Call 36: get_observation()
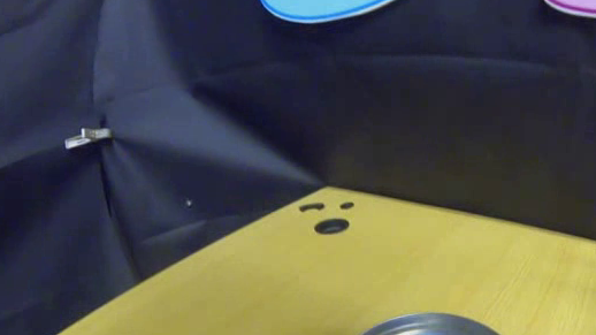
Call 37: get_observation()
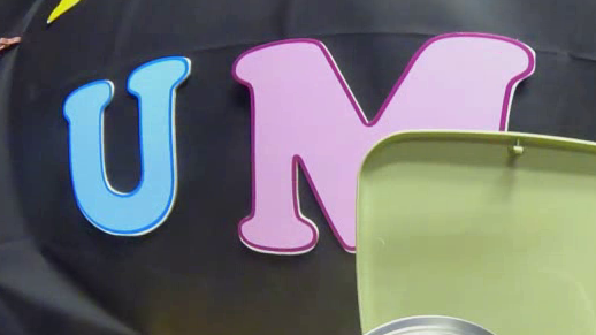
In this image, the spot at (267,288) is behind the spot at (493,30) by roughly 17.7 cm.
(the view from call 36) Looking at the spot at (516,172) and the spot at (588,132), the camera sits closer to the spot at (588,132).
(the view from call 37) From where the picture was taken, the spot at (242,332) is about 57.7 cm away.
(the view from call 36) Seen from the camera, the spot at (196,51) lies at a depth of 71.2 cm.
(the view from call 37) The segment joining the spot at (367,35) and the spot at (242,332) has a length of 54.1 cm.
